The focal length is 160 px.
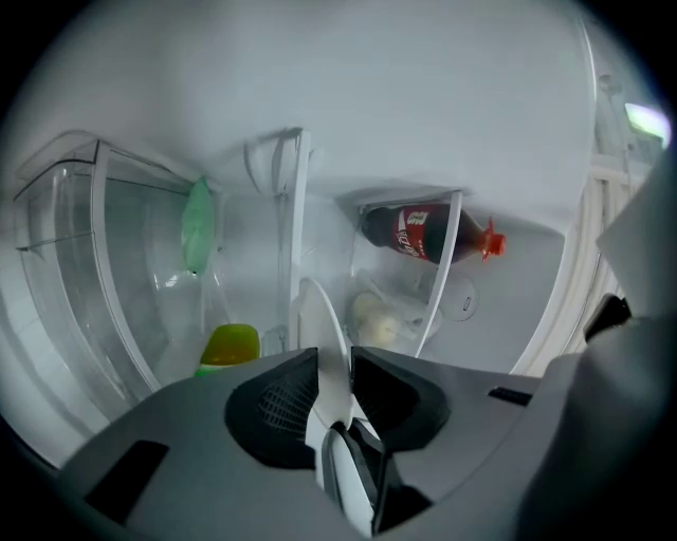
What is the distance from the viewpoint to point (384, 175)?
0.18 meters

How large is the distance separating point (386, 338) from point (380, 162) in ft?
1.16

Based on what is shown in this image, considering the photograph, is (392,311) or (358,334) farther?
(358,334)

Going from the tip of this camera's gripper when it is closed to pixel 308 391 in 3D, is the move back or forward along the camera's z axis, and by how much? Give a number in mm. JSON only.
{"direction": "back", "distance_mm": 28}

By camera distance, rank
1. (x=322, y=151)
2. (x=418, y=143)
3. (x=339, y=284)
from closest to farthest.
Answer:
(x=418, y=143)
(x=322, y=151)
(x=339, y=284)

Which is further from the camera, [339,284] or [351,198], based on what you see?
[339,284]

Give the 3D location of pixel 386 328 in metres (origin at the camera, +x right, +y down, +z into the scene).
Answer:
(0.116, 0.137, 0.348)

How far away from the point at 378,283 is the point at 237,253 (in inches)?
15.41

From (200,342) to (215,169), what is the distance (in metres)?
0.34

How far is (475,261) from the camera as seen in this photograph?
1.012 ft

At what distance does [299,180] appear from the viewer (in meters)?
0.10

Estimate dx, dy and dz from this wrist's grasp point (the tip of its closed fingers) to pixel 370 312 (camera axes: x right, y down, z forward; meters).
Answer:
(0.076, 0.054, 0.273)

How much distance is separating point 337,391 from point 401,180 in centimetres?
23.7

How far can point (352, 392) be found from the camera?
88mm

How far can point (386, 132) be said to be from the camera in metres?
0.09

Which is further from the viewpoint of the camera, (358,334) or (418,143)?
(358,334)

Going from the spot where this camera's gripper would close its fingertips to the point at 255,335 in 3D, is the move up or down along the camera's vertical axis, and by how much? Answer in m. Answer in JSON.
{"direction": "down", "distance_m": 0.098}

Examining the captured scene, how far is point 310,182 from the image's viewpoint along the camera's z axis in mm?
245

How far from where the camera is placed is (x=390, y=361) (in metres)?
0.07

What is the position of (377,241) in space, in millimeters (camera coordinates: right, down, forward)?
(98, -68, 379)

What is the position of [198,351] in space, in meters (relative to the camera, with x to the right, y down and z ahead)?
(-0.280, 0.167, 0.241)

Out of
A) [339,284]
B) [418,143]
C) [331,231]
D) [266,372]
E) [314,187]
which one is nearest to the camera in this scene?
[266,372]

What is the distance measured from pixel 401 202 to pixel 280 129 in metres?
0.25

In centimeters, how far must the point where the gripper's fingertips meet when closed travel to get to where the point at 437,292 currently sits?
16.7

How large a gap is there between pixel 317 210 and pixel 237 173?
20.9cm

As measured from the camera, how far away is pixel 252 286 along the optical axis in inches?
14.44

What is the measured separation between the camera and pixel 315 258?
41.4 centimetres
